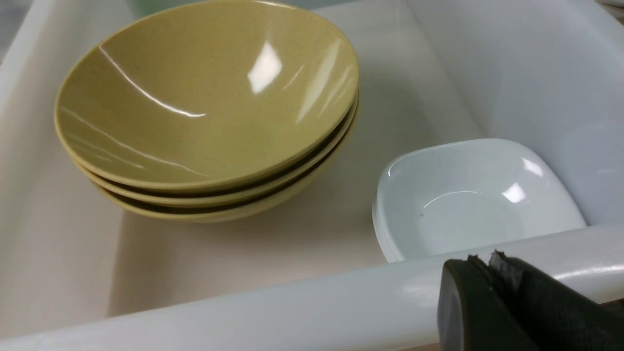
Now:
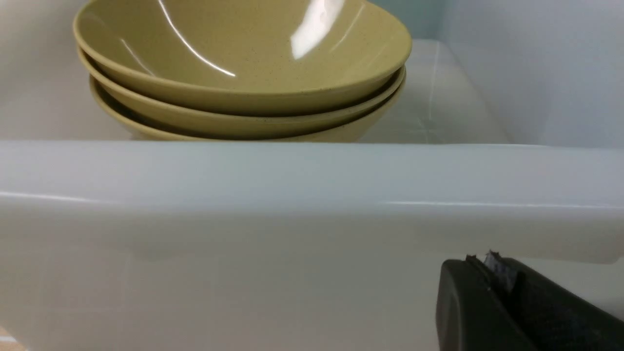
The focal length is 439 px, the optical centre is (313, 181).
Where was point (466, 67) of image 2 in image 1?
[425, 27]
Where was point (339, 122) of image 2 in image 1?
[306, 172]
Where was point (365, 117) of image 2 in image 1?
[328, 161]
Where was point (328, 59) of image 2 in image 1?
[289, 73]
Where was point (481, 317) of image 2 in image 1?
on the gripper
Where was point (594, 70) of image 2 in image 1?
[531, 57]
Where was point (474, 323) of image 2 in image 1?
on the gripper
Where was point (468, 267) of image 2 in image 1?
on the gripper
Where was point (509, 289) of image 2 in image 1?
on the gripper
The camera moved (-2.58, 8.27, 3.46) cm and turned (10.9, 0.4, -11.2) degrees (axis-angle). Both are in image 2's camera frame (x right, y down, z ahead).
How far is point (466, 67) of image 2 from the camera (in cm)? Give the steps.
In image 1: (425, 27)
Lens distortion: small
Without the rotation = (425, 27) rotated by (-10.9, -0.4, 11.2) degrees = (436, 138)
Parallax in y = 138 - 67 = 71 px
Pixels from centre = 138 - 181 = -43 px
Depth = (focal length * move down - pixels from centre * move ahead) / parallax = (439 * 8.27 - (-43) * 3.46) / 71 = (3630.53 - (-148.78)) / 71 = 3779.31 / 71 = 53.2 cm
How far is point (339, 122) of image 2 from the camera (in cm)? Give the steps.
In image 1: (306, 172)
Lens distortion: small
Without the rotation = (306, 172) rotated by (-10.9, -0.4, 11.2) degrees = (296, 254)
Parallax in y = 254 - 122 = 132 px
Pixels from centre = 254 - 181 = 73 px
Depth = (focal length * move down - pixels from centre * move ahead) / parallax = (439 * 8.27 - 73 * 3.46) / 132 = (3630.53 - 252.58) / 132 = 3377.95 / 132 = 25.6 cm
